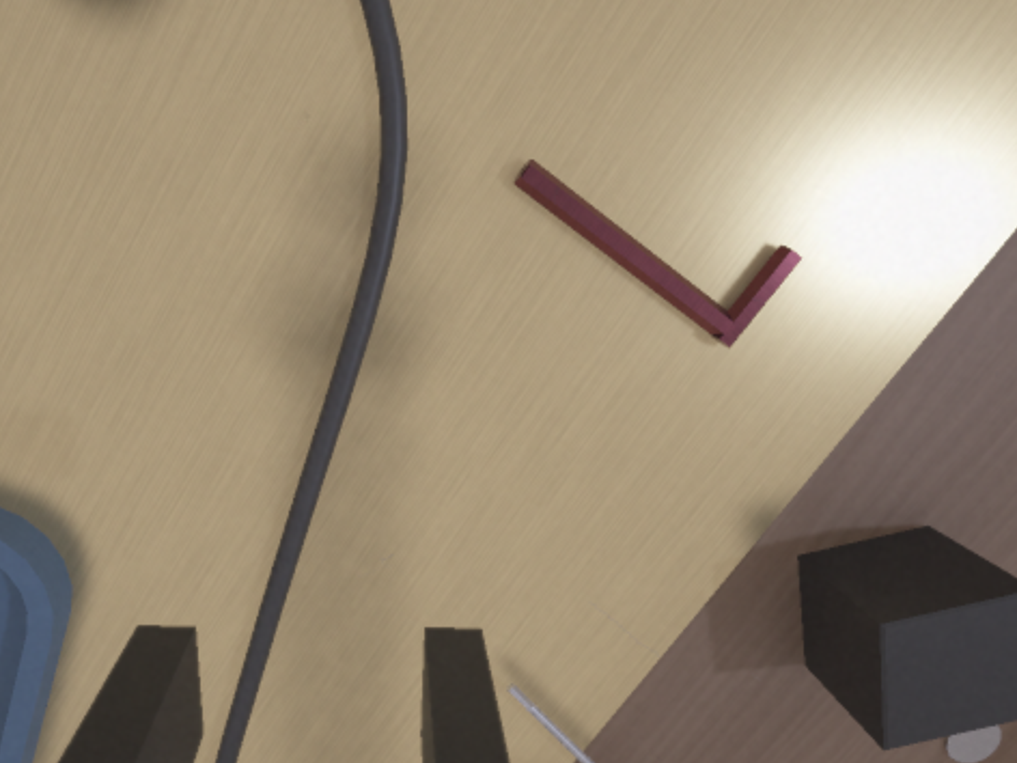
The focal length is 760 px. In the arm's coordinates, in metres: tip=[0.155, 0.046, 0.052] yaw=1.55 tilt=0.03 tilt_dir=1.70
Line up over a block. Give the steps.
Block: at (918, 636)
Where the gripper would land: (339, 437)
Gap right in the picture ≈ 0.155 m
Gap up in the picture ≈ -0.042 m
Picture right, in the arm's axes = (cos(yaw), sin(yaw)) = (cos(1.55), sin(1.55)) = (0.021, 1.000)
Picture up, in the arm's axes = (-sin(yaw), cos(yaw)) = (-1.000, 0.021)
Move = gap right × picture right + gap up × picture up = 0.155 × (0.021, 1.000) + (-0.042) × (-1.000, 0.021) = (0.045, 0.154) m
Target = tip + move = (0.155, 0.046) + (0.045, 0.154) = (0.200, 0.200) m
Distance to move = √(0.045² + 0.154²) = 0.160 m
Lined up to begin with (within 0.02 m)? 0.160 ≥ 0.02, so no
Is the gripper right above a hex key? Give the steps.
Hex key: at (651, 264)
Where the gripper would land: (339, 437)
Gap right in the picture ≈ 0.082 m
Gap up in the picture ≈ 0.051 m
Picture right, in the arm's axes = (cos(yaw), sin(yaw)) = (cos(1.55), sin(1.55)) = (0.021, 1.000)
Picture up, in the arm's axes = (-sin(yaw), cos(yaw)) = (-1.000, 0.021)
Move = gap right × picture right + gap up × picture up = 0.082 × (0.021, 1.000) + 0.051 × (-1.000, 0.021) = (-0.049, 0.083) m
Target = tip + move = (0.155, 0.046) + (-0.049, 0.083) = (0.106, 0.129) m
Distance to move = √((-0.049)² + 0.083²) = 0.096 m
Lined up (within 0.02 m)? 0.096 ≥ 0.02, so no
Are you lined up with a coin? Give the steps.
Coin: at (972, 744)
Where the gripper would land: (339, 437)
Gap right in the picture ≈ 0.221 m
Gap up in the picture ≈ -0.111 m
Picture right, in the arm's axes = (cos(yaw), sin(yaw)) = (cos(1.55), sin(1.55)) = (0.021, 1.000)
Picture up, in the arm's axes = (-sin(yaw), cos(yaw)) = (-1.000, 0.021)
Move = gap right × picture right + gap up × picture up = 0.221 × (0.021, 1.000) + (-0.111) × (-1.000, 0.021) = (0.116, 0.219) m
Target = tip + move = (0.155, 0.046) + (0.116, 0.219) = (0.271, 0.265) m
Distance to move = √(0.116² + 0.219²) = 0.248 m
Lined up (within 0.02 m)? 0.248 ≥ 0.02, so no
